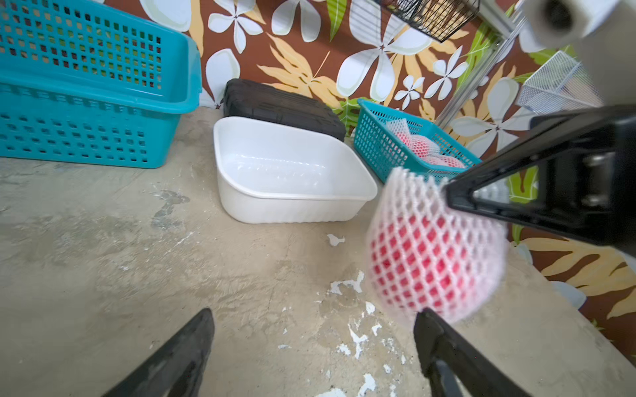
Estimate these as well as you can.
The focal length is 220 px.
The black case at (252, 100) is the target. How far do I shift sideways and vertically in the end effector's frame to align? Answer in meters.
left by 0.113, up by 0.052

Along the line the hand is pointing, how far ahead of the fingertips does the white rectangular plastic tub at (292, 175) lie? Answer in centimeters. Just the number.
31.0

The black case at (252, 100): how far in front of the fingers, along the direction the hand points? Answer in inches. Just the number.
14.3

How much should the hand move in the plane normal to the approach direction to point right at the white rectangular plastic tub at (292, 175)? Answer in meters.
left by 0.042, down by 0.062

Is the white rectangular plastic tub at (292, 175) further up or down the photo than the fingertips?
up

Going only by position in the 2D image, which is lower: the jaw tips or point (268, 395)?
point (268, 395)

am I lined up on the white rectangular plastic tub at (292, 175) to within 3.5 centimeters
nope

